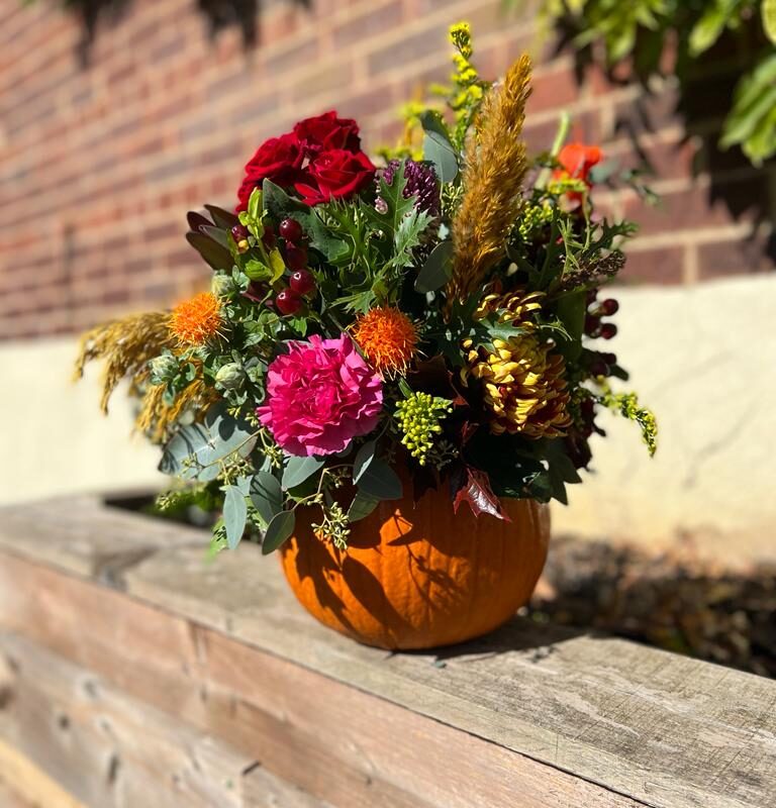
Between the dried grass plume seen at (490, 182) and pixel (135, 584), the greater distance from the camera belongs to pixel (135, 584).
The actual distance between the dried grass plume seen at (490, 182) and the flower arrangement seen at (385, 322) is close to 4.1 inches.
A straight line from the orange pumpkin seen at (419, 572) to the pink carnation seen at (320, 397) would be 5.9 inches long.
